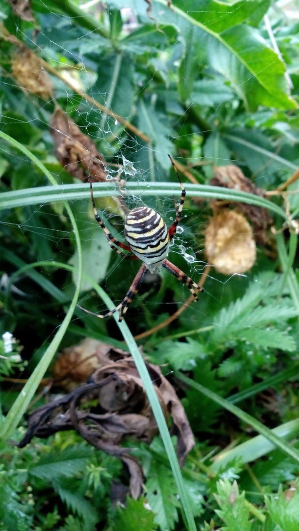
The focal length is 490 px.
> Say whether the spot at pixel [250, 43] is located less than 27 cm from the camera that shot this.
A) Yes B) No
A)
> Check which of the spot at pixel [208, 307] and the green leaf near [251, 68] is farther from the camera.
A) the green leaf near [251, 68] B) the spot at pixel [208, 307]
B)
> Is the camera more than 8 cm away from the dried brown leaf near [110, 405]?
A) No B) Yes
B)
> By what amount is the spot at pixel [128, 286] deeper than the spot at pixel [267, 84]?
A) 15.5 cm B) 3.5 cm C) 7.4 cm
B)
